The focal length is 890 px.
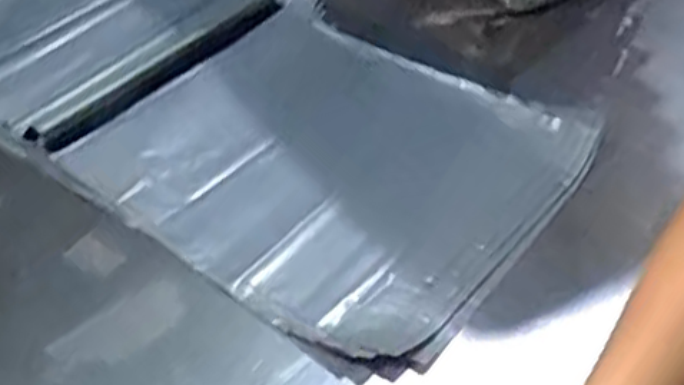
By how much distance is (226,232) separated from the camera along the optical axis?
77.1cm

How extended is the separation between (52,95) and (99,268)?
0.251 meters

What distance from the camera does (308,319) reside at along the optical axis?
70.3cm

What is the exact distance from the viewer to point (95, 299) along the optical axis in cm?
72.4

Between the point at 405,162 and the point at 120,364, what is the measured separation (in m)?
0.325

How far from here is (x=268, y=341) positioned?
0.688 metres

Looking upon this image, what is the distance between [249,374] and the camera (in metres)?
0.669

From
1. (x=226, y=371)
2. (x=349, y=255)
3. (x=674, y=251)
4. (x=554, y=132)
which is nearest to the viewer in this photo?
(x=674, y=251)

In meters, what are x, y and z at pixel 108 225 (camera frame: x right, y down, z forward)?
(-0.208, 0.029, 0.774)

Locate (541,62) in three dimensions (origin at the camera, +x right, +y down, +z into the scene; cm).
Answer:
(22.4, -14.7, 103.1)

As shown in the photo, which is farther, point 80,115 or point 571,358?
point 80,115

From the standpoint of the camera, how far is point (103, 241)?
2.505 ft

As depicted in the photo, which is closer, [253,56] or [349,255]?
[349,255]

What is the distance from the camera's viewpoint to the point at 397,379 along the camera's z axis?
0.671 metres

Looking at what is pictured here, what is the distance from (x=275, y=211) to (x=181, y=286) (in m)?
0.115

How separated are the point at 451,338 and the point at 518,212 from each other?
0.146 meters

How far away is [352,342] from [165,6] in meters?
0.537

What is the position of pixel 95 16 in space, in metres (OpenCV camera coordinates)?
(-0.291, -0.208, 1.025)

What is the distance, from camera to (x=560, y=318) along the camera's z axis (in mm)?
704

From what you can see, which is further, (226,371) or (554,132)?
(554,132)

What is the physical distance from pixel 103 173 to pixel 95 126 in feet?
0.254

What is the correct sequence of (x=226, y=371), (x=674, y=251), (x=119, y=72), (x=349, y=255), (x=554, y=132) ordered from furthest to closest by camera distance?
1. (x=119, y=72)
2. (x=554, y=132)
3. (x=349, y=255)
4. (x=226, y=371)
5. (x=674, y=251)

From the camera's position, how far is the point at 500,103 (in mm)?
886
